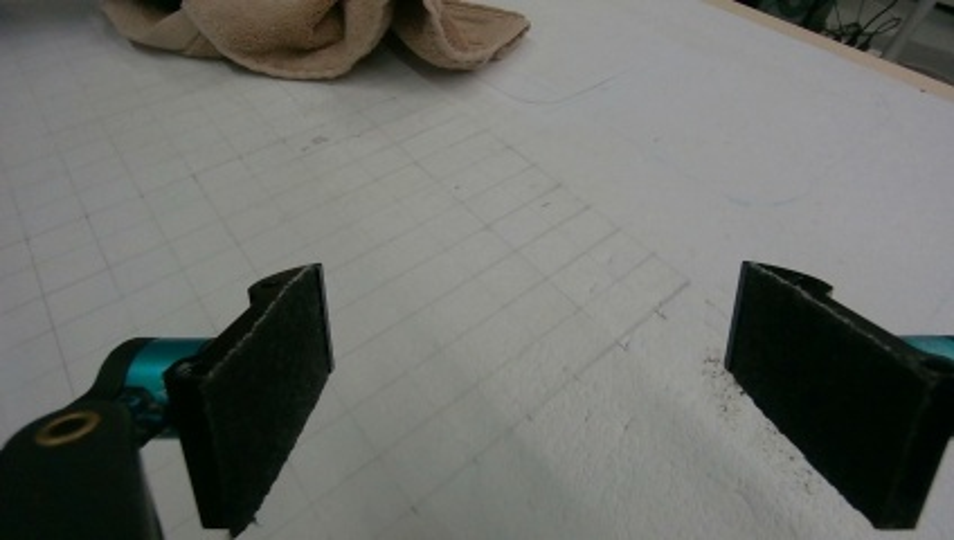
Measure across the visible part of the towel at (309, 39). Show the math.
True size ~ 25.0 cm
Endpoints: (129, 39), (518, 39)
Size in pixels = 518 - 129 = 389 px
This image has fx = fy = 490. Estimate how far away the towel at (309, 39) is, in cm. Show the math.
Depth = focal length * true size / size in pixels = 490 * 25.0 / 389 = 31.5 cm
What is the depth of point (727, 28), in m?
0.370
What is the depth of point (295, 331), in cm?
8.5
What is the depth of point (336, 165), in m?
0.247
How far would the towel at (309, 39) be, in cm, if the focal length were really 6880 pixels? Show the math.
Depth = focal length * true size / size in pixels = 6880 * 25.0 / 389 = 442.2 cm
